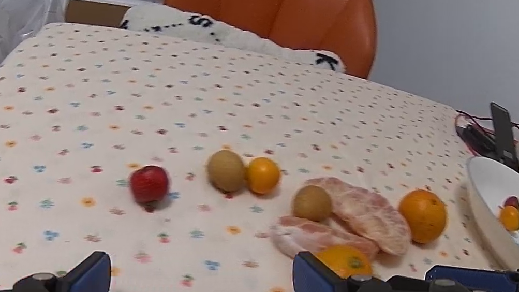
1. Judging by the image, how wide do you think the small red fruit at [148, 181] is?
approximately 23 mm
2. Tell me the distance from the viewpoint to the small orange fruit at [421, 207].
approximately 252 mm
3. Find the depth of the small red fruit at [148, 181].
approximately 221 mm
